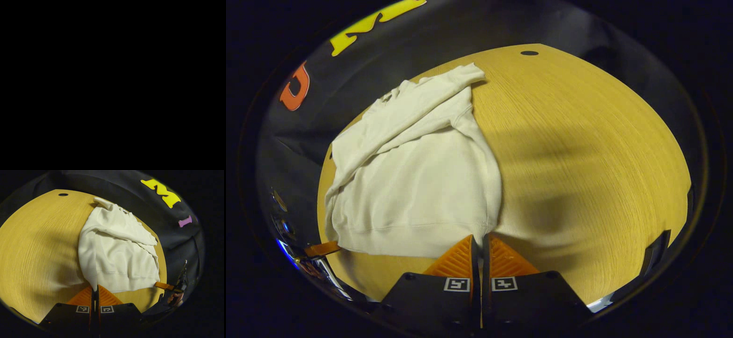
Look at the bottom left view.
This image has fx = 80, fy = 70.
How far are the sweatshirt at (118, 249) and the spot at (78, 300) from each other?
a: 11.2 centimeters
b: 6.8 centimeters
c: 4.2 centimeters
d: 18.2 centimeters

d

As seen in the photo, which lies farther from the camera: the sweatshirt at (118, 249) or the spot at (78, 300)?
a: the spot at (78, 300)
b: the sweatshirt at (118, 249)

b

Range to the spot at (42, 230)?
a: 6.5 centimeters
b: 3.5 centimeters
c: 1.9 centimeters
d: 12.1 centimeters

d

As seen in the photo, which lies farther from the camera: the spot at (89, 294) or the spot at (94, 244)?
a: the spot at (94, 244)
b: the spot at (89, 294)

a

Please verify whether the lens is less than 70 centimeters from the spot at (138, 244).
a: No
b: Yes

b

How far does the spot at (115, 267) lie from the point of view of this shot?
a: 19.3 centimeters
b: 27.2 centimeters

a

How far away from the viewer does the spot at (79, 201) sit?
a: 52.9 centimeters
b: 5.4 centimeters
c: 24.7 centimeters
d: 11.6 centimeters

c

